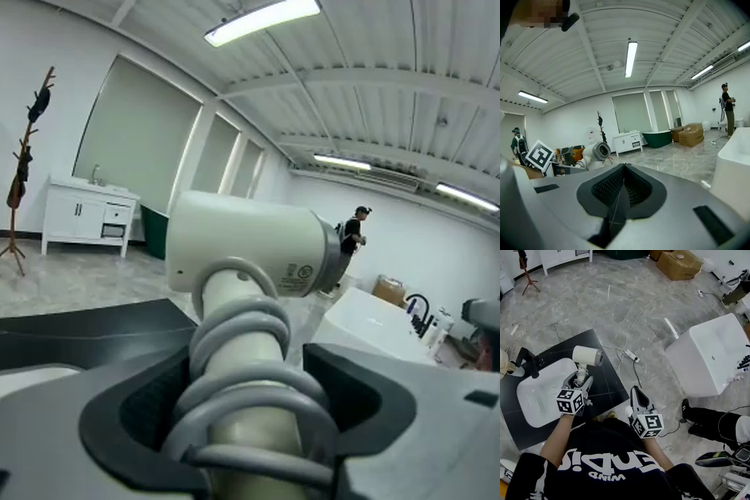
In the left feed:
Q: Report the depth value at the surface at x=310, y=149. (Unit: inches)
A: approx. 163.7in
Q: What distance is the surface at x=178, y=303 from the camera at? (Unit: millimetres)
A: approx. 1734mm
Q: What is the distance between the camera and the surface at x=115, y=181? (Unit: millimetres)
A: approx. 2313mm
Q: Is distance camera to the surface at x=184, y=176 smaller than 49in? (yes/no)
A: no
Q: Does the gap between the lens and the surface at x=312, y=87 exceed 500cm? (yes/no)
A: no
